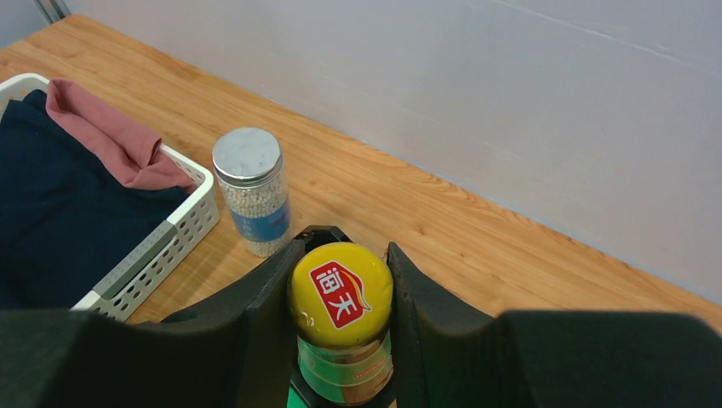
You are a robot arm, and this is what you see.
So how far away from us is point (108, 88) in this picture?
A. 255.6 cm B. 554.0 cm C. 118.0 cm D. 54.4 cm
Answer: D
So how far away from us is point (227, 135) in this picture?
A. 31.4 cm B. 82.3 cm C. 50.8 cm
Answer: A
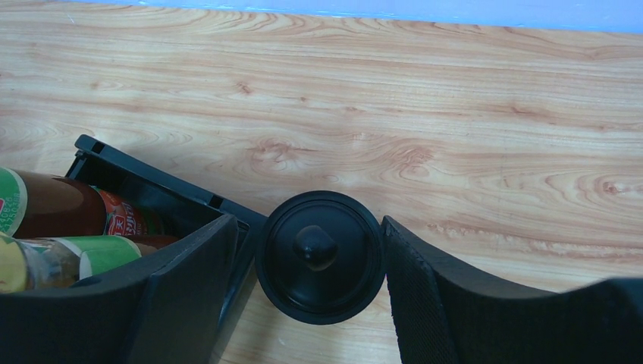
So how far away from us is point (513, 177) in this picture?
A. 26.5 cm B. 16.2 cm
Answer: A
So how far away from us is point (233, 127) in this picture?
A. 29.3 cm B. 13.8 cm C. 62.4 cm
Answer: A
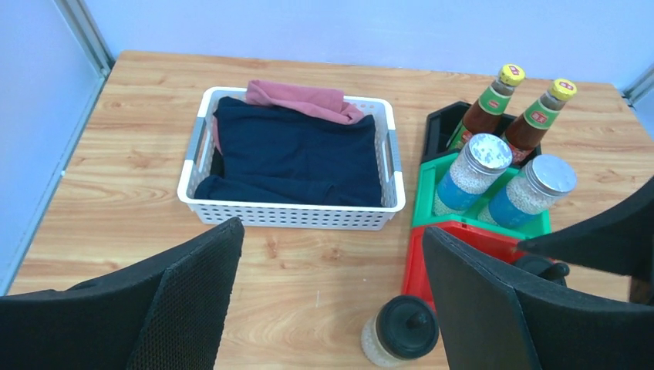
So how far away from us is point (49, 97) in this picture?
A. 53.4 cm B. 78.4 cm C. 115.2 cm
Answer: A
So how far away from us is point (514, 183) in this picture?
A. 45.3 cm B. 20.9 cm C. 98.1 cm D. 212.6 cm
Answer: A
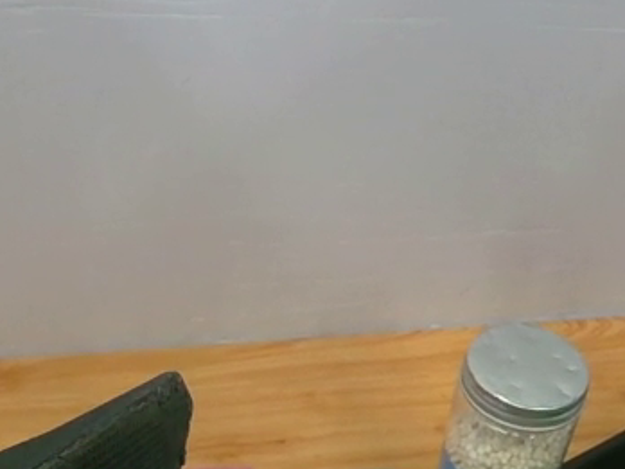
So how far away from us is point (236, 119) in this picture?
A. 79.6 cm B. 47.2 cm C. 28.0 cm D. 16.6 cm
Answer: B
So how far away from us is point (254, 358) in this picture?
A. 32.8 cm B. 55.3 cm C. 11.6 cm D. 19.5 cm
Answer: B
